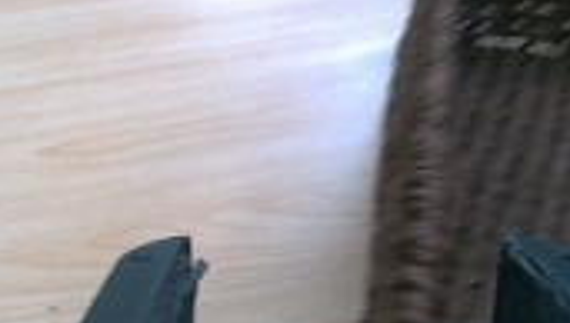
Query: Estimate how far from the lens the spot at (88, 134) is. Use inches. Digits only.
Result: 12.2
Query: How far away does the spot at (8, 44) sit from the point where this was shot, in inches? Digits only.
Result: 13.9
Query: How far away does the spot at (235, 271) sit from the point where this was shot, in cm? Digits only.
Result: 26.2
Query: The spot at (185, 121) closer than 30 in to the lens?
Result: Yep.
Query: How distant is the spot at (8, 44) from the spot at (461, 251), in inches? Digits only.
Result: 9.2
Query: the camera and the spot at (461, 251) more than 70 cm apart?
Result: Nope.
